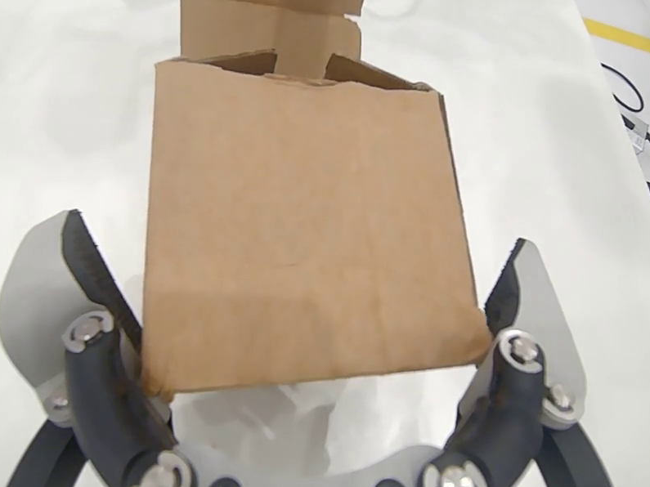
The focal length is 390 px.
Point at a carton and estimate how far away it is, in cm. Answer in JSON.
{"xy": [307, 234], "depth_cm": 9.4}
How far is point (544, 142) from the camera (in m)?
0.262
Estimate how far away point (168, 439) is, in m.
0.070
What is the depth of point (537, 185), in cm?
24.2
